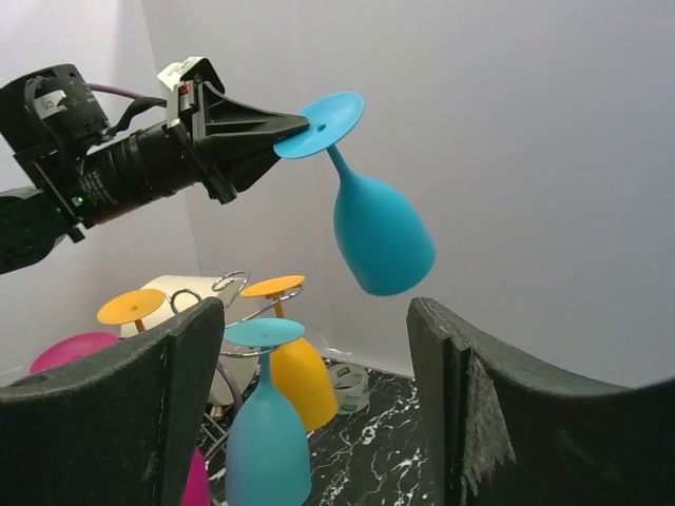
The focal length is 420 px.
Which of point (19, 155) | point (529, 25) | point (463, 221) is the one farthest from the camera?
point (463, 221)

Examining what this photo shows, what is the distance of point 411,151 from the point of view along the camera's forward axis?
2.447ft

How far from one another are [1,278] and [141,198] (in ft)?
1.939

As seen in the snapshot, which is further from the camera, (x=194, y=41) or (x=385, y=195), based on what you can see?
(x=194, y=41)

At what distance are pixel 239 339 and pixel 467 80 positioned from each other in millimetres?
553

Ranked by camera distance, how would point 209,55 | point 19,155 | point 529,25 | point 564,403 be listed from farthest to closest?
1. point 209,55
2. point 529,25
3. point 19,155
4. point 564,403

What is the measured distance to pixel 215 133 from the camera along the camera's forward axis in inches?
12.55

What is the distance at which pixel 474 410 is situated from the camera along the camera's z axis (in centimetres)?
8.4

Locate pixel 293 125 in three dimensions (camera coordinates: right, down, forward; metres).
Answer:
(-0.033, -0.098, 0.311)

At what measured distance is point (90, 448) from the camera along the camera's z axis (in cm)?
6.4

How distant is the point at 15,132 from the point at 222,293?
1.545ft

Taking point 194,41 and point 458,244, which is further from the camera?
point 194,41

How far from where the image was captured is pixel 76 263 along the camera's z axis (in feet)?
2.756

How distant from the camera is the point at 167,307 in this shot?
0.721 m

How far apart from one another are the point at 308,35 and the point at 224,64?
21.4cm

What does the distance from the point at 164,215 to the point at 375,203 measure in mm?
812

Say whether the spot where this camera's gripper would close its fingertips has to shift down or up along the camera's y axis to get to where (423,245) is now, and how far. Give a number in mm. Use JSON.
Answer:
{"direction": "up", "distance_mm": 27}

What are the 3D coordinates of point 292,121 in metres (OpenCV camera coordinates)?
(-0.034, -0.103, 0.314)

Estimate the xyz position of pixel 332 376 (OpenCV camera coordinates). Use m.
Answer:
(-0.011, 0.238, 0.826)

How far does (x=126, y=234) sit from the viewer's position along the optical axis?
3.046 feet

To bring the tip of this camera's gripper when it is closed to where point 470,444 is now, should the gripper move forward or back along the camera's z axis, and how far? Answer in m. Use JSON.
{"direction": "back", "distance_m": 0.063}

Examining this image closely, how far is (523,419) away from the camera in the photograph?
0.063 m

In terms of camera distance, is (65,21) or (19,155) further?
(65,21)

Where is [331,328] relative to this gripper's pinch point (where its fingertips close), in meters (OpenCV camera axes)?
(-0.007, 0.149, 0.814)

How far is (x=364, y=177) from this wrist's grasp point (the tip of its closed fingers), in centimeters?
21.1

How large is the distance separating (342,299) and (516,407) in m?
0.861

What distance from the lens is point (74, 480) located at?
6.4 cm
